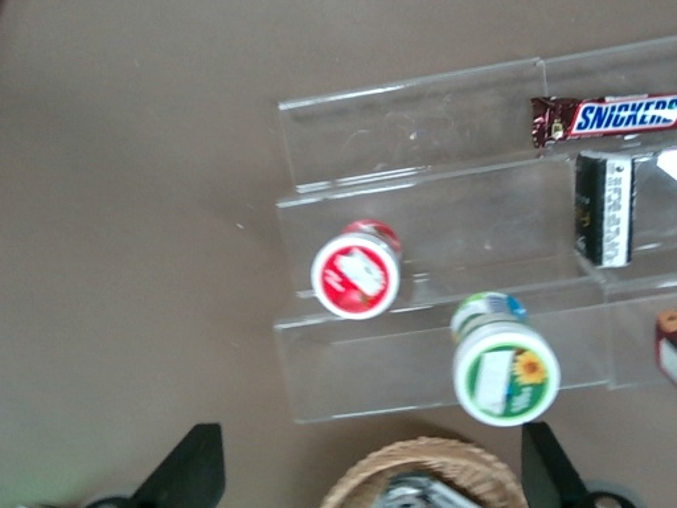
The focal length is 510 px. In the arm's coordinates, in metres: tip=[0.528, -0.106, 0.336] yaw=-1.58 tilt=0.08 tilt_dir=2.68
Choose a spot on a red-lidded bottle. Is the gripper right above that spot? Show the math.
Red-lidded bottle: pixel (355, 271)
Spot straight below the gripper: (402, 279)
Gap right in the image ≈ -0.030 m
Gap up in the image ≈ 0.008 m
Image right, in the arm's axes = (cos(yaw), sin(yaw)) = (cos(-1.58), sin(-1.58)) = (-0.009, -1.000)
Image up, in the arm's axes = (-sin(yaw), cos(yaw)) = (1.000, -0.009)
Move = gap right · image right + gap up · image up = -0.030 · (-0.009, -1.000) + 0.008 · (1.000, -0.009) = (0.008, 0.030) m
Target = tip + move = (0.528, -0.106) + (0.008, 0.030) = (0.536, -0.076) m
Length of the move = √(0.008² + 0.030²) = 0.031 m
Lined up (within 0.02 m)? 0.031 ≥ 0.02, so no
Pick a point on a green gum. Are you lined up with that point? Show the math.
Green gum: pixel (504, 371)
Spot straight below the gripper: (402, 279)
Gap right in the image ≈ 0.055 m
Gap up in the image ≈ -0.031 m
Image right, in the arm's axes = (cos(yaw), sin(yaw)) = (cos(-1.58), sin(-1.58)) = (-0.009, -1.000)
Image up, in the arm's axes = (-sin(yaw), cos(yaw)) = (1.000, -0.009)
Move = gap right · image right + gap up · image up = 0.055 · (-0.009, -1.000) + (-0.031) · (1.000, -0.009) = (-0.031, -0.055) m
Target = tip + move = (0.528, -0.106) + (-0.031, -0.055) = (0.497, -0.161) m
Length of the move = √((-0.031)² + (-0.055)²) = 0.063 m
Lined up (within 0.02 m)? 0.063 ≥ 0.02, so no
